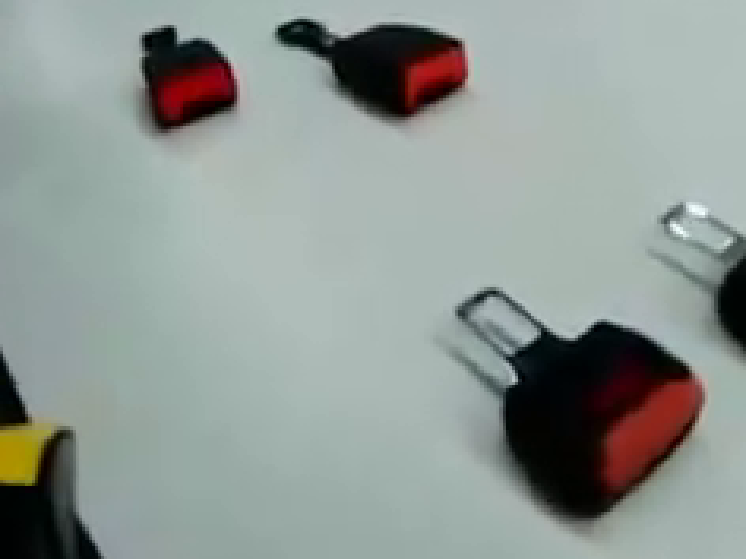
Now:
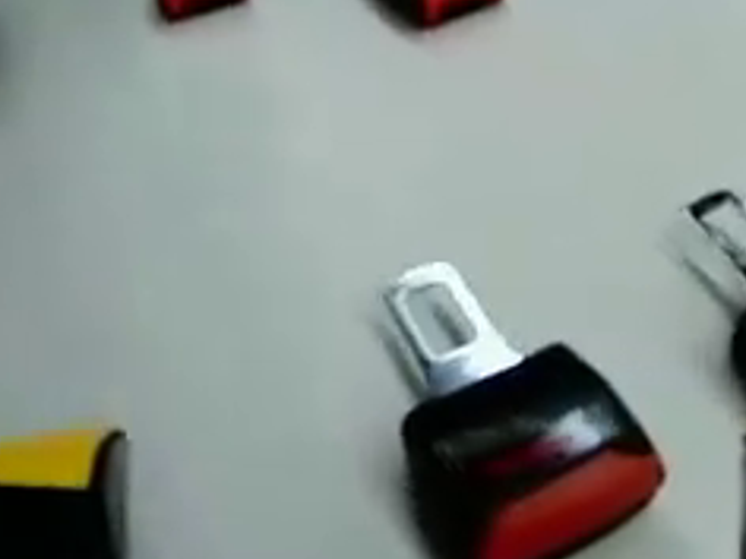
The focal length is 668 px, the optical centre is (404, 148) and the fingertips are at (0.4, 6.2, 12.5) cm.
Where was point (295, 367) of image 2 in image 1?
[386, 384]
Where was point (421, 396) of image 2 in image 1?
[502, 381]
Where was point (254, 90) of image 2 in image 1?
[265, 181]
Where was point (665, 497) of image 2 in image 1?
[706, 412]
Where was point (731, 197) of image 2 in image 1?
[689, 206]
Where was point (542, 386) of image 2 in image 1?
[605, 349]
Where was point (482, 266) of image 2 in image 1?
[515, 283]
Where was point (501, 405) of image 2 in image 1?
[580, 364]
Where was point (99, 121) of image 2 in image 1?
[130, 220]
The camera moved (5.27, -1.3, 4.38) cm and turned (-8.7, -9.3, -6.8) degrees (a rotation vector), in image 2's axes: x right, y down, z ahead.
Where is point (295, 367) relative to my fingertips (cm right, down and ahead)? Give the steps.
Match in image 1: (386, 384)
Lens distortion: small
With the camera's turn undone = (386, 384) rotated by (8.7, 9.3, 6.8) degrees = (472, 279)
Disparity in x = 472 - 295 = 177 px
Pixels from centre = 472 - 404 = 68 px
Depth = (focal length × move right - pixels from centre × move ahead) / disparity = (668 × 5.27 - 68 × 4.38) / 177 = (3520.36 - 297.84) / 177 = 3222.52 / 177 = 18.2 cm
Right of the camera ≈ -3.1 cm
Down from the camera ≈ 6.3 cm
Offset = (right, down, depth) - fingertips = (-3.1, 6.3, 18.2) - (0.4, 6.2, 12.5) = (-3.5, 0.1, 5.7) cm
Between the fingers? no
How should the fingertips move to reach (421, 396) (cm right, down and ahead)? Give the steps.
Match in image 1: (502, 381)
Lens distortion: small
With the camera's turn undone = (502, 381) rotated by (8.7, 9.3, 6.8) degrees = (587, 294)
Disparity in x = 587 - 421 = 166 px
Pixels from centre = 587 - 404 = 183 px
Depth = (focal length × move right - pixels from centre × move ahead) / disparity = (668 × 5.27 - 183 × 4.38) / 166 = (3520.36 - 801.54) / 166 = 2718.82 / 166 = 16.4 cm
Right of the camera ≈ 0.4 cm
Down from the camera ≈ 6.4 cm
Offset = (right, down, depth) - fingertips = (0.4, 6.4, 16.4) - (0.4, 6.2, 12.5) = (0.0, 0.2, 3.9) cm
Between the fingers? no
